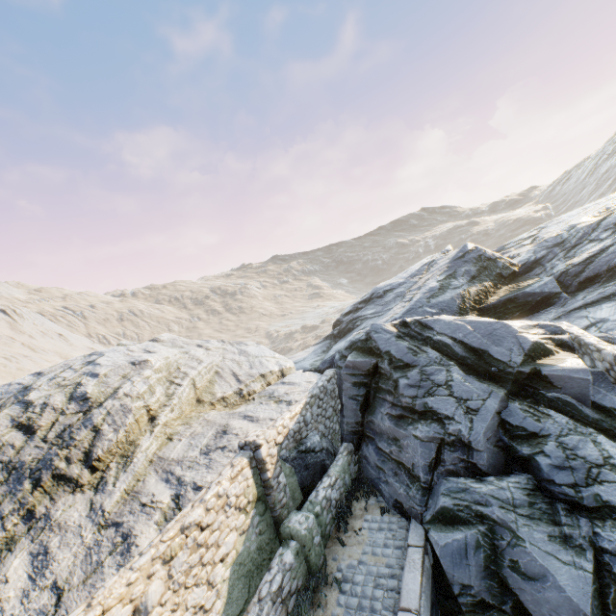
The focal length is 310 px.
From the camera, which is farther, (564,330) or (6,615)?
(564,330)

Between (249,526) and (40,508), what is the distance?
6.11m

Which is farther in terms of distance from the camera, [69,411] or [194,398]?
[194,398]

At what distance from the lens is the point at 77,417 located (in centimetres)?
1118

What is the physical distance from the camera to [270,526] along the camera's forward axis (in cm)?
760

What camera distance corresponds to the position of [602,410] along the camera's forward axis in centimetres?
738

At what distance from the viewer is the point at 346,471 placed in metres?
9.96

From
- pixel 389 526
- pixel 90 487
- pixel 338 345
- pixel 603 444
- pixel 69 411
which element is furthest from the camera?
pixel 338 345

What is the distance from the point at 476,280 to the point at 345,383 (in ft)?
28.2

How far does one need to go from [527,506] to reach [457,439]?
170cm

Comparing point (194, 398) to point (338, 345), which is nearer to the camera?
point (194, 398)

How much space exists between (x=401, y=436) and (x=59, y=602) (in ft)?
27.2

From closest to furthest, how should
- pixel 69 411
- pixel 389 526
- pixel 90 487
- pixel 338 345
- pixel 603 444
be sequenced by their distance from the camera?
pixel 603 444 < pixel 389 526 < pixel 90 487 < pixel 69 411 < pixel 338 345

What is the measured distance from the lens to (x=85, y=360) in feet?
51.6

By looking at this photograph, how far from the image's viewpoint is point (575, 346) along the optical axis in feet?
30.4

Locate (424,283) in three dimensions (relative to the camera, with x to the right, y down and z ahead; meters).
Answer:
(5.79, -1.22, 15.26)

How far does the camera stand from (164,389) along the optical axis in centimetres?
1340

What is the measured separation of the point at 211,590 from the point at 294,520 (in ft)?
7.32

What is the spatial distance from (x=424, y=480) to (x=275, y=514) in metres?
3.82

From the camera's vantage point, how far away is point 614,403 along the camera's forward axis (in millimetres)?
7332

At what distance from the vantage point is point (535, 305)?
13.2m

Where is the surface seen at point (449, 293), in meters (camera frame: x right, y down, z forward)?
(6.17, -0.65, 13.47)

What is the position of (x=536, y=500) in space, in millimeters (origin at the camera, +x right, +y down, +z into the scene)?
(4795, 4048, 6461)
